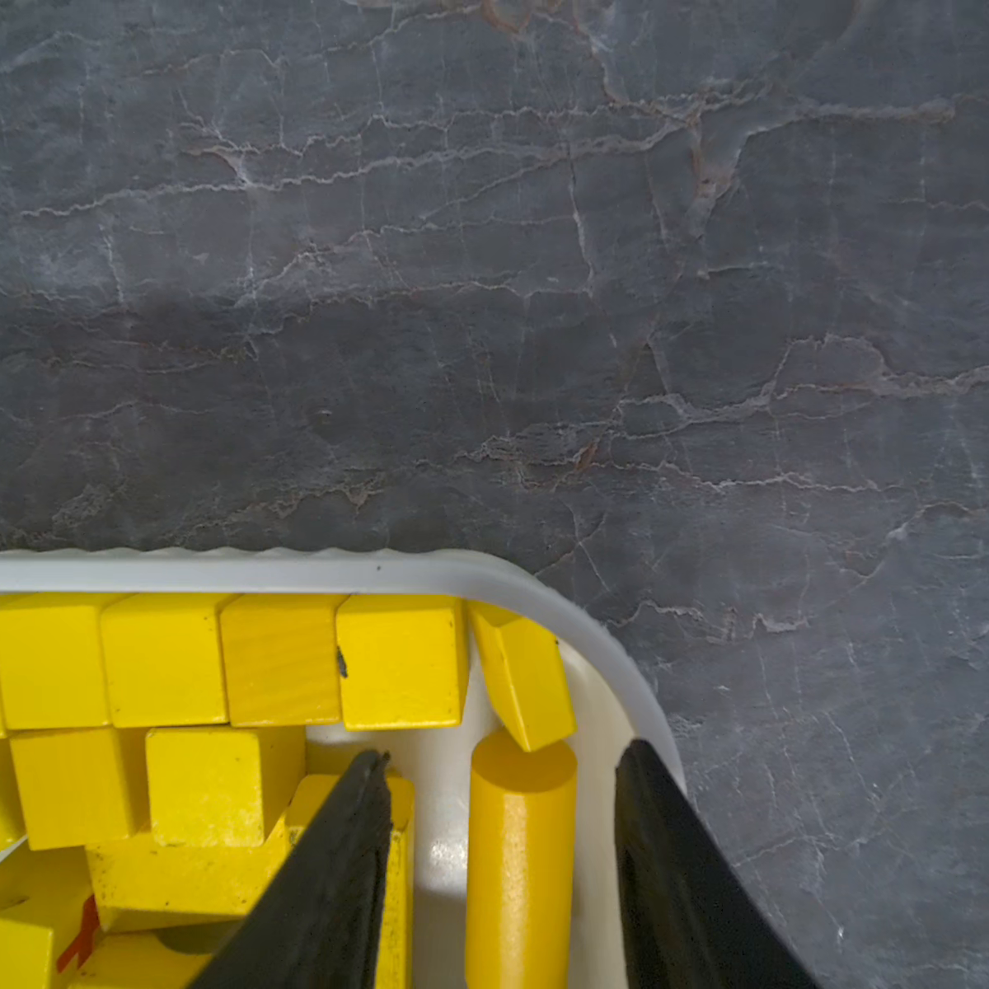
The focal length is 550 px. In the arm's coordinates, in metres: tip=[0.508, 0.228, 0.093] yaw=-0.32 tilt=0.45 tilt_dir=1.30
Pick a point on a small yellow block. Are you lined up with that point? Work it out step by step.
Small yellow block: pixel (401, 633)
Spot straight below the gripper: (502, 684)
Offset right in the image ≈ -0.025 m
Offset up in the image ≈ 0.013 m
Image right, in the arm's axes = (cos(yaw), sin(yaw)) = (cos(-0.32), sin(-0.32)) = (0.949, -0.315)
Image up, in the arm's axes = (-sin(yaw), cos(yaw)) = (0.315, 0.949)
Move = offset right × image right + offset up × image up = -0.025 × (0.949, -0.315) + 0.013 × (0.315, 0.949) = (-0.020, 0.020) m
New position = tip + move = (0.508, 0.228) + (-0.020, 0.020) = (0.488, 0.248) m
Length of the move = √((-0.020)² + 0.020²) = 0.028 m
Lined up (within 0.02 m)? 0.028 ≥ 0.02, so no
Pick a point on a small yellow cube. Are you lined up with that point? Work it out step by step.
Small yellow cube: pixel (159, 630)
Spot straight below the gripper: (502, 684)
Offset right in the image ≈ -0.089 m
Offset up in the image ≈ 0.013 m
Image right, in the arm's axes = (cos(yaw), sin(yaw)) = (cos(-0.32), sin(-0.32)) = (0.949, -0.315)
Image up, in the arm's axes = (-sin(yaw), cos(yaw)) = (0.315, 0.949)
Move = offset right × image right + offset up × image up = -0.089 × (0.949, -0.315) + 0.013 × (0.315, 0.949) = (-0.080, 0.040) m
New position = tip + move = (0.508, 0.228) + (-0.080, 0.040) = (0.428, 0.268) m
Length of the move = √((-0.080)² + 0.040²) = 0.089 m
Lined up (within 0.02 m)? 0.089 ≥ 0.02, so no
